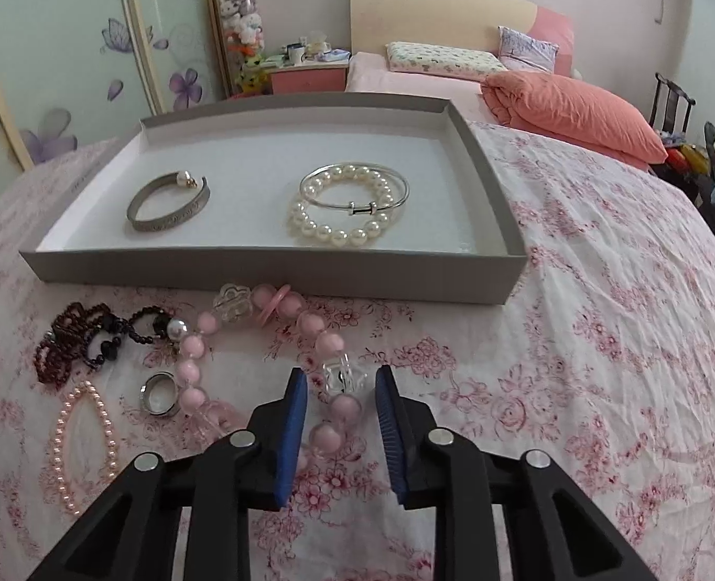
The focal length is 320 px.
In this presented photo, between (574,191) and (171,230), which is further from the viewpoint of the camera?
(574,191)

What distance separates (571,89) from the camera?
0.778 metres

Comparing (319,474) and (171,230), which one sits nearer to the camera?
(319,474)

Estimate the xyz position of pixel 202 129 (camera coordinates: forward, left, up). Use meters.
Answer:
(0.269, 0.154, 0.163)

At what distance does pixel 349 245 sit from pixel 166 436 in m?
0.130

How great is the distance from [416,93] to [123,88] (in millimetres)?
1259

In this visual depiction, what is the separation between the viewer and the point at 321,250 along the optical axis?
0.407 ft

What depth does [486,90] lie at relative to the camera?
44.21 inches

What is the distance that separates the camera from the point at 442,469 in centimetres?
6.5

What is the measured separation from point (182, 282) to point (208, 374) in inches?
2.02

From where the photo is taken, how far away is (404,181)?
0.206m

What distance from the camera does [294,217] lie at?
180 millimetres

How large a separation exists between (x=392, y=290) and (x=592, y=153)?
34.5cm

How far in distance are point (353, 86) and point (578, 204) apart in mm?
1340

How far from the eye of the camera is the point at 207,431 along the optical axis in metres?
0.110

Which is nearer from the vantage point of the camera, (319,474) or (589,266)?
(319,474)

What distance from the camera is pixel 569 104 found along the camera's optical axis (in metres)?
0.759

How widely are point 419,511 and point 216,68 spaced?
233.5 centimetres

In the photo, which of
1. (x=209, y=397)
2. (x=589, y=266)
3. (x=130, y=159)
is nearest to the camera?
(x=209, y=397)

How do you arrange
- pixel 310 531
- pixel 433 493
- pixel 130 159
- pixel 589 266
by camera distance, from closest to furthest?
pixel 433 493 → pixel 310 531 → pixel 589 266 → pixel 130 159

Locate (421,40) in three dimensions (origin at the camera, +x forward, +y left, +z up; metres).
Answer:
(1.501, -0.409, 1.512)

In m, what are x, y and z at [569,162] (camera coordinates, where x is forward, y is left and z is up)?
(0.259, -0.217, 0.130)

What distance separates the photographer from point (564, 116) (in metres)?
0.769
